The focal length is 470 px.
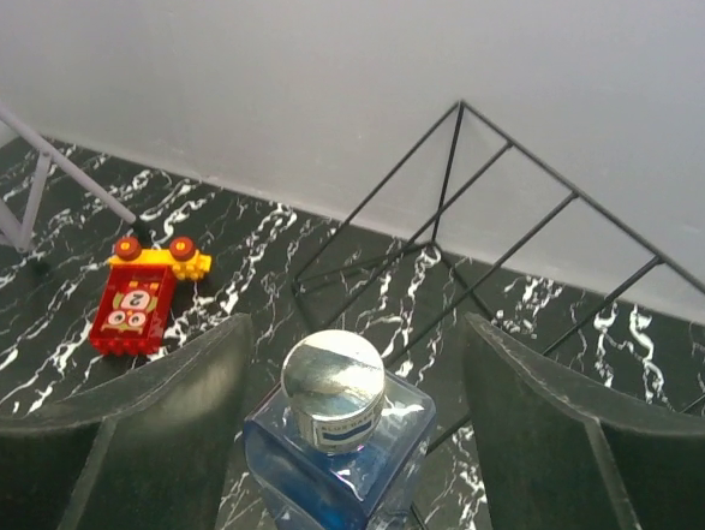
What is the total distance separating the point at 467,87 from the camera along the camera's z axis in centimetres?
47.6

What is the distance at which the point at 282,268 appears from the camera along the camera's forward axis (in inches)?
23.54

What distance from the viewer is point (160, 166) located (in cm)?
73.8

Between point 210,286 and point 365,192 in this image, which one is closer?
point 210,286

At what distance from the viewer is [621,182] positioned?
1.580 ft

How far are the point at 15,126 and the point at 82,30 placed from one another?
22.1 cm

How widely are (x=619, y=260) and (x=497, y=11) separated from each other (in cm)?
31.5

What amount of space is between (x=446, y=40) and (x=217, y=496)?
45.1 cm

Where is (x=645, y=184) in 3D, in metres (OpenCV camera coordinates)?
(0.299, -0.082, 0.472)

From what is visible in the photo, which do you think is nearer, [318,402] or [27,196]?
[318,402]

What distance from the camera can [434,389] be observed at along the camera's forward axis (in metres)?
0.484

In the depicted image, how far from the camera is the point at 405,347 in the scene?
1.685 ft

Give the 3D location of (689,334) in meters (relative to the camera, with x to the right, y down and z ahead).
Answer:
(0.387, 0.080, 0.528)

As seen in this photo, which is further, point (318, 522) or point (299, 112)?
point (299, 112)

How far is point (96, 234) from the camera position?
63.9 cm

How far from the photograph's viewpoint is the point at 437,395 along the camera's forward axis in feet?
1.575

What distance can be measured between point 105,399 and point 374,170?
21.08 inches

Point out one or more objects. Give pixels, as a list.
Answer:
- wine rack [560, 180]
